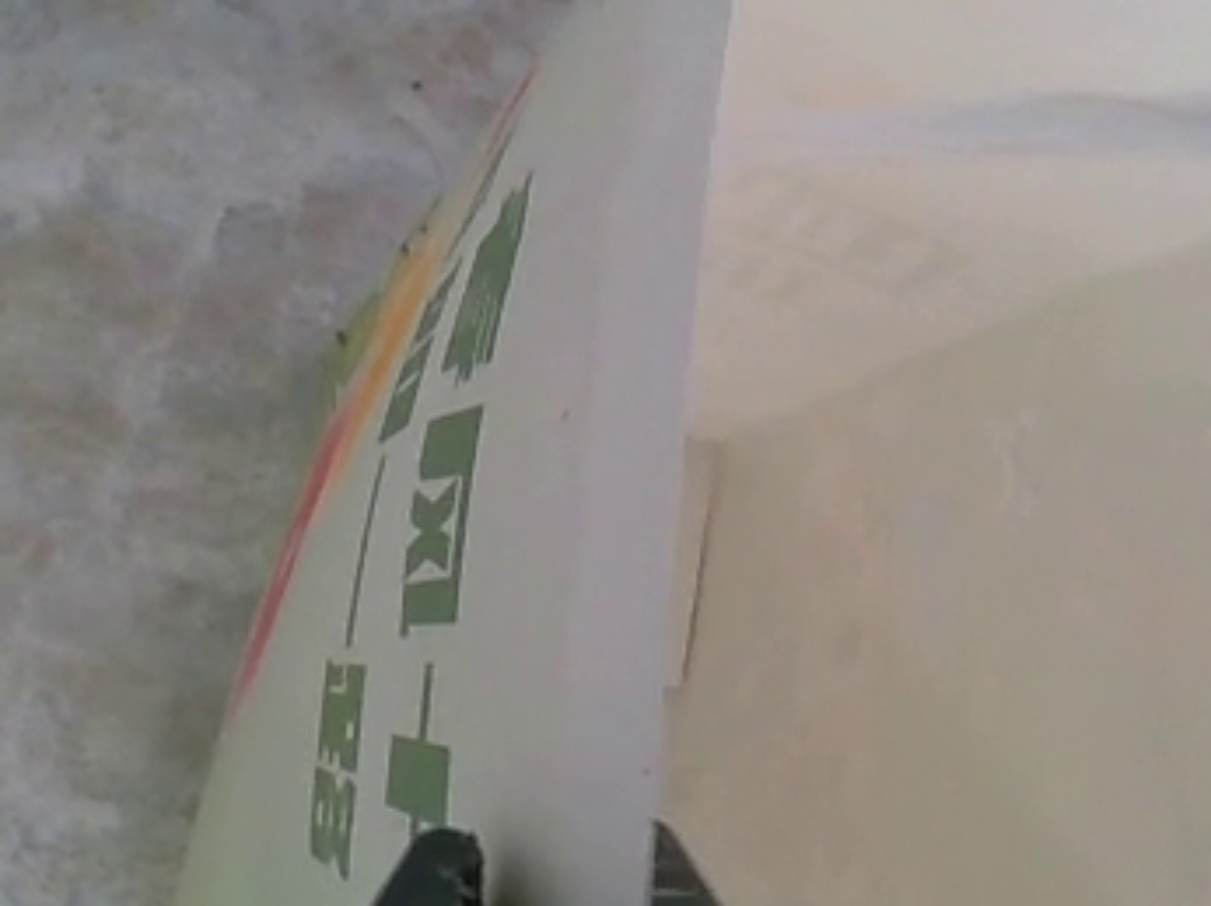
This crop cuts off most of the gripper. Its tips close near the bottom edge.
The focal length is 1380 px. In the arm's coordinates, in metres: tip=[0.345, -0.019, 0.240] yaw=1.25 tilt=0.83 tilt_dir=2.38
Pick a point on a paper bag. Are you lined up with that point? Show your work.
Paper bag: pixel (603, 449)
Spot straight below the gripper: (101, 817)
Error right in the picture ~ -0.004 m
Error up in the picture ~ 0.027 m
Picture right, in the arm's axes = (cos(yaw), sin(yaw)) = (cos(1.25), sin(1.25)) = (0.315, 0.949)
Picture up, in the arm's axes = (-sin(yaw), cos(yaw)) = (-0.949, 0.315)
Move = error right * picture right + error up * picture up = -0.004 * (0.315, 0.949) + 0.027 * (-0.949, 0.315) = (-0.027, 0.005) m
Target = tip + move = (0.345, -0.019) + (-0.027, 0.005) = (0.318, -0.014) m
Length of the move = sqrt((-0.027)**2 + 0.005**2) = 0.027 m
Lined up (within 0.02 m)? 0.027 >= 0.02, so no
